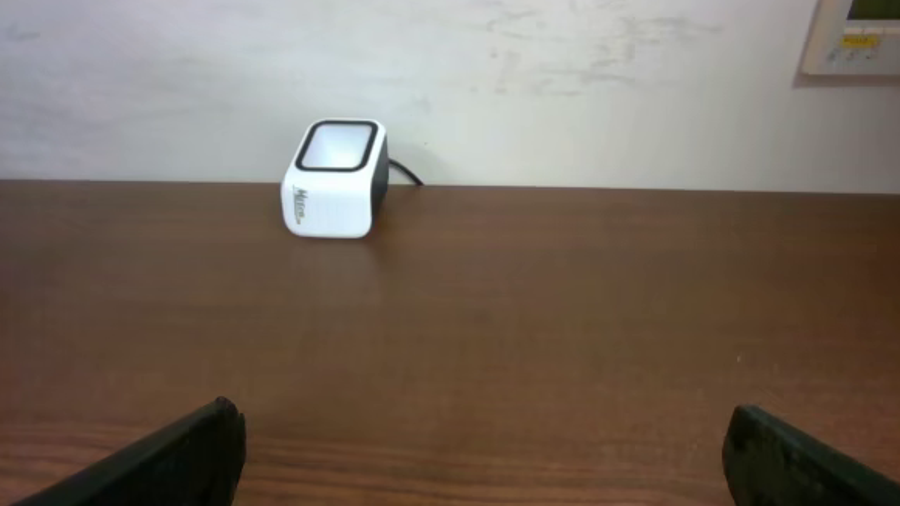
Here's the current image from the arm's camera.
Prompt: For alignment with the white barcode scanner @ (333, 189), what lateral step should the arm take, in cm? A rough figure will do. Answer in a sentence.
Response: Laterally, the white barcode scanner @ (333, 189) lies away from the gripper tips by 15 cm to the left.

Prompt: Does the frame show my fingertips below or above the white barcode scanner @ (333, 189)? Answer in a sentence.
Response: The fingertips appear below the white barcode scanner @ (333, 189) in the frame.

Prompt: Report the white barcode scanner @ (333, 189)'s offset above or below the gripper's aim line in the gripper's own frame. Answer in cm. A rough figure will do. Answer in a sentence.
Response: In the gripper frame, the vertical correction needed to align with the white barcode scanner @ (333, 189) is 8 cm down.

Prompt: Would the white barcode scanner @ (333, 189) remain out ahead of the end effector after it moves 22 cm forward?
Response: yes

